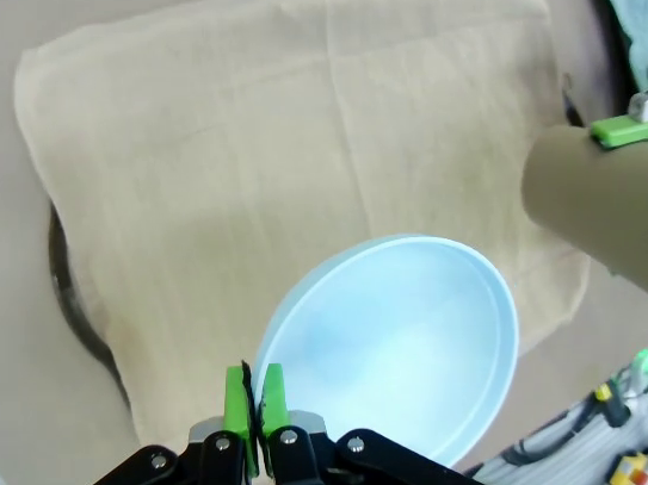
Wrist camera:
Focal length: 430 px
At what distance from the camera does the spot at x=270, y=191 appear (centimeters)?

Maybe 28.5 centimeters.

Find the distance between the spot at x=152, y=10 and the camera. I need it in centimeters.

Its depth is about 24.7 centimeters.

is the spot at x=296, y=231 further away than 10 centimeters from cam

yes

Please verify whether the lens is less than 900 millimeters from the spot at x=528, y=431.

yes

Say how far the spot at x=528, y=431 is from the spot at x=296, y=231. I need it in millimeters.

~348 millimeters

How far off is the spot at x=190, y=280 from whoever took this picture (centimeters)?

Looks like 28.0 centimeters.

